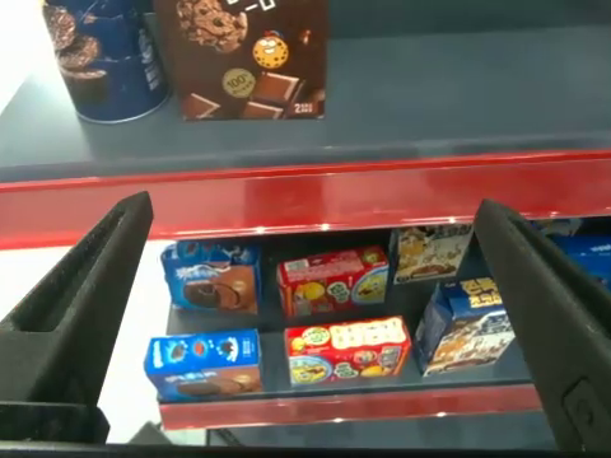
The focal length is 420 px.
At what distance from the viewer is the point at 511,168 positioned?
24.5cm

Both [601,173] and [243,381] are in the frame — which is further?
[243,381]

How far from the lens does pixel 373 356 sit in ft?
1.629

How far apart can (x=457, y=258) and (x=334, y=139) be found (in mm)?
417

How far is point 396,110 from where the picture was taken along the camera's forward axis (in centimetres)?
26.4

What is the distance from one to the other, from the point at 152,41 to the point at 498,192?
0.226 m

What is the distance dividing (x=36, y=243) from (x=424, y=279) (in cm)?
51.0

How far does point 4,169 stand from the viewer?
0.745 feet

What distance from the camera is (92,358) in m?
0.086

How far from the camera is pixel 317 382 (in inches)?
20.43

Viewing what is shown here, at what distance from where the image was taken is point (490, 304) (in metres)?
0.445

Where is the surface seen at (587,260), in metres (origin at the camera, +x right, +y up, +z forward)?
(0.339, -0.038, 0.520)

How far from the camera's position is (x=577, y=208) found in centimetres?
25.9

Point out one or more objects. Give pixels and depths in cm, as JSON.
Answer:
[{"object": "brown cookie box", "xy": [242, 57], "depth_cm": 23.0}]

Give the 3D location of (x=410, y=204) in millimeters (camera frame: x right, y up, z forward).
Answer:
(61, 15, 250)

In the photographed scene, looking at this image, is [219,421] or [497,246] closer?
[497,246]

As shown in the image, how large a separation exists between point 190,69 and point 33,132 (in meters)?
0.109
